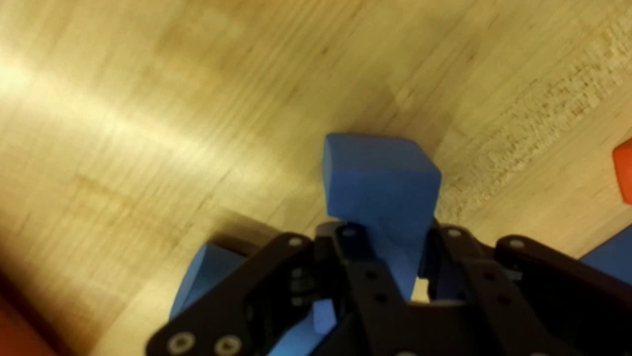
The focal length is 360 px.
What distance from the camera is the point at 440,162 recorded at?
177mm

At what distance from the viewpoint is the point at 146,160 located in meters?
0.162

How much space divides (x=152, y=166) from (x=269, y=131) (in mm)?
55

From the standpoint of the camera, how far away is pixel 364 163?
0.135m

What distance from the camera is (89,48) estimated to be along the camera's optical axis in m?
0.137

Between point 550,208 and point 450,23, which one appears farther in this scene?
point 550,208

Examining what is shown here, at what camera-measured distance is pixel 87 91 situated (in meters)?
0.145

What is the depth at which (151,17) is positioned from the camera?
134 millimetres

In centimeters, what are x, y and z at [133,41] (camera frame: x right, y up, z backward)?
(-7.0, 5.2, -13.8)

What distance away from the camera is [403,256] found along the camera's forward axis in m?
0.142

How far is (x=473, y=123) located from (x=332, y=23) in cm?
8.0

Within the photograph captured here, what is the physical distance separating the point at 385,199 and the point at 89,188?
0.438ft

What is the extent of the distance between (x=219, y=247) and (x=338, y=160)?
83 millimetres

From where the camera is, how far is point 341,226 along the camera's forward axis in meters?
0.130

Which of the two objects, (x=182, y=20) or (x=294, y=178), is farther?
(x=294, y=178)

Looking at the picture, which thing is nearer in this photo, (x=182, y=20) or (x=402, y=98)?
(x=182, y=20)

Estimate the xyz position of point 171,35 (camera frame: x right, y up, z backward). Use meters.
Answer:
(-0.055, 0.054, -0.138)
